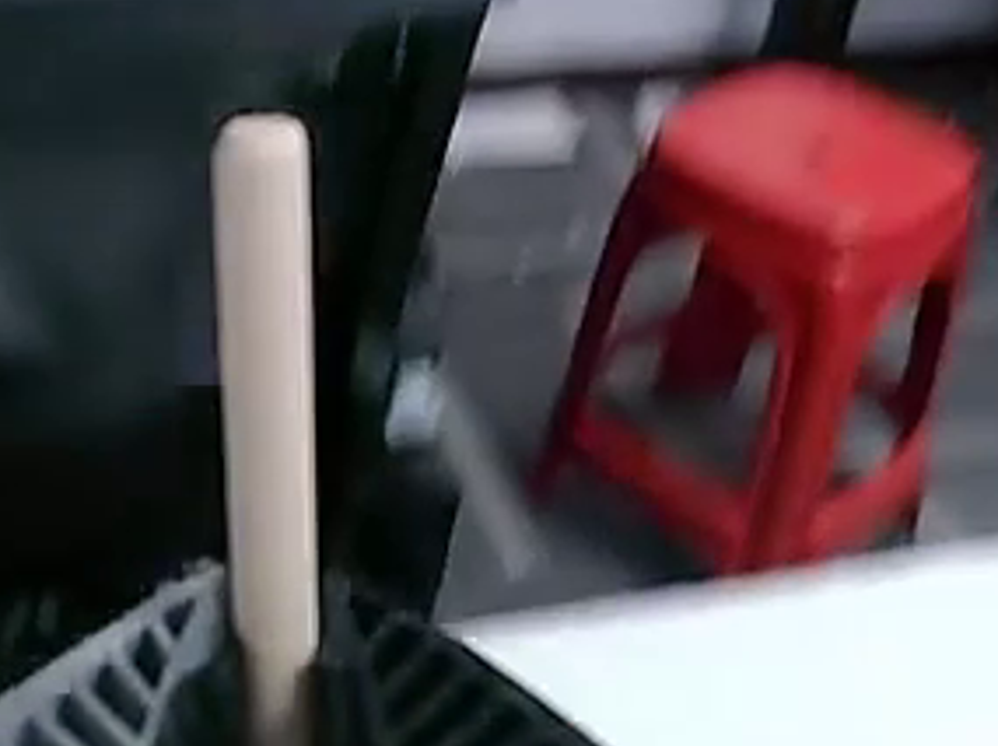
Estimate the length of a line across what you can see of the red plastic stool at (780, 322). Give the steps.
Physical span ≈ 35.0 cm
Endpoints: (600, 267), (941, 372)
Apparent span = √((941 − 600)² + (372 − 267)²) = 357 px
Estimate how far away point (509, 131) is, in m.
2.169
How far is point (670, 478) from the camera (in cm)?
151.8
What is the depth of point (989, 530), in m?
1.667
